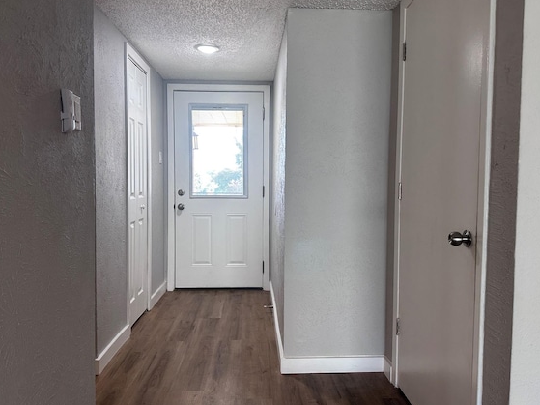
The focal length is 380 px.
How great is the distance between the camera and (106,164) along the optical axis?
214 centimetres

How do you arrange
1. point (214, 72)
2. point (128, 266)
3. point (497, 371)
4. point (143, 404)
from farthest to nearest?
point (214, 72) → point (128, 266) → point (143, 404) → point (497, 371)

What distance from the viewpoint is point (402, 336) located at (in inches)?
74.2

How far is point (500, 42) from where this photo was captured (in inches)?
44.2

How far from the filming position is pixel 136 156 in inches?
109

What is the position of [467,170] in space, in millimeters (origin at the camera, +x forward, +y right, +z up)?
(1305, 680, 111)

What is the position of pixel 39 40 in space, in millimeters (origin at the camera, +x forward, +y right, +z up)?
(878, -549, 386)

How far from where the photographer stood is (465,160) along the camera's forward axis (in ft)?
4.32

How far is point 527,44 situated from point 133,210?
242 centimetres

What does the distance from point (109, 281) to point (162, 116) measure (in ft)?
6.05

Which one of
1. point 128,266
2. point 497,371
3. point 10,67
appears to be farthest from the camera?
point 128,266

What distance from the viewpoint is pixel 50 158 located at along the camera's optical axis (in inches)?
37.2

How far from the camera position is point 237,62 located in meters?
2.99

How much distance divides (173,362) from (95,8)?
79.0 inches

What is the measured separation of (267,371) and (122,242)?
1.19 meters

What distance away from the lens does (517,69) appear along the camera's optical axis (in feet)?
3.42

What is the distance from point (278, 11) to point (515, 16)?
4.20 feet

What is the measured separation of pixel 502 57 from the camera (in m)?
1.11

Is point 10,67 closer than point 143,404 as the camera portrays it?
Yes

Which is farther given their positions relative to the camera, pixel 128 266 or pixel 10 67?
pixel 128 266

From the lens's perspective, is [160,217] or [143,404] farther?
[160,217]

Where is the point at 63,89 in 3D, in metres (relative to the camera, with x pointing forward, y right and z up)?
(1.00, -0.56, 0.31)

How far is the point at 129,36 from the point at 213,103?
1.22 meters
